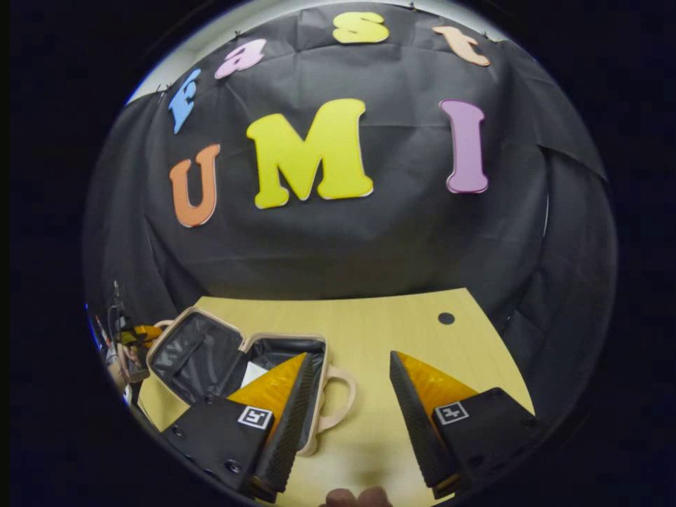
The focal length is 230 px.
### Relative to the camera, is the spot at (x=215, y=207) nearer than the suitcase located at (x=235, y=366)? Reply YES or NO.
NO

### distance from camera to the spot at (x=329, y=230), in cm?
Approx. 68 cm

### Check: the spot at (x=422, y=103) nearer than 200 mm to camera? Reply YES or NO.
NO

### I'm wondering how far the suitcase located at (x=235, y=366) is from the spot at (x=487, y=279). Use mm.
Approx. 917 mm

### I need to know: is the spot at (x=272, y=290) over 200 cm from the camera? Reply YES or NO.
NO

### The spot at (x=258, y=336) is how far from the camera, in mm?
Approx. 567 mm

